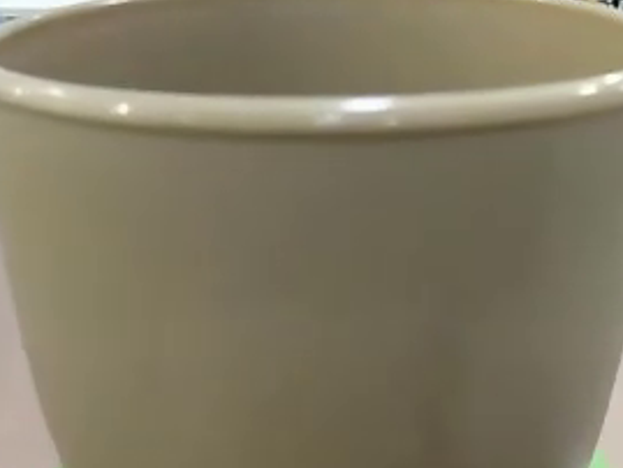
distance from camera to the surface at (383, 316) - 7 cm.
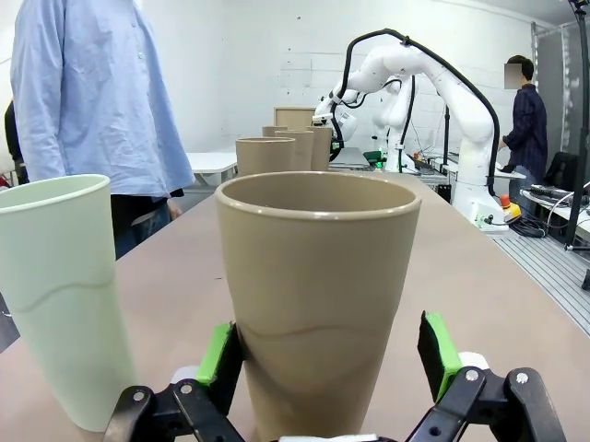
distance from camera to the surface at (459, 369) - 9 cm.
